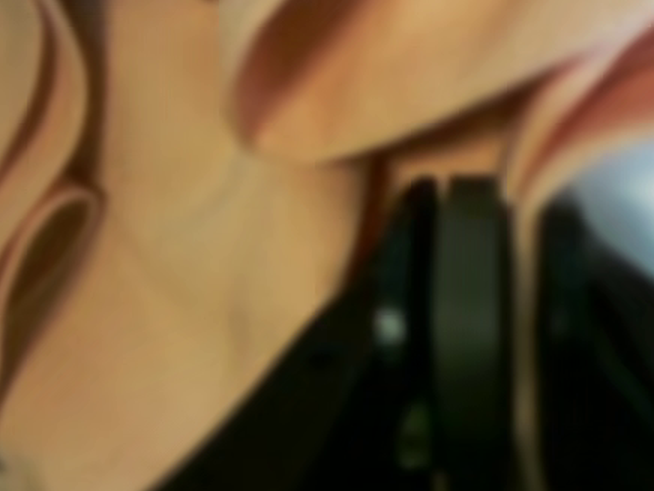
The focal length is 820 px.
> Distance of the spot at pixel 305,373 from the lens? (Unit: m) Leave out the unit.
0.086
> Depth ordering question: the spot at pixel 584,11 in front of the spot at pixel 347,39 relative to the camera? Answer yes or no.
yes
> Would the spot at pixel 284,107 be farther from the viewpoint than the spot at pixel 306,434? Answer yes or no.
yes
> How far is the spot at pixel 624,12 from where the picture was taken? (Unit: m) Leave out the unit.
0.105
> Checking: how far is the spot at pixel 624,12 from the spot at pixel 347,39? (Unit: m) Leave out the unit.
0.045
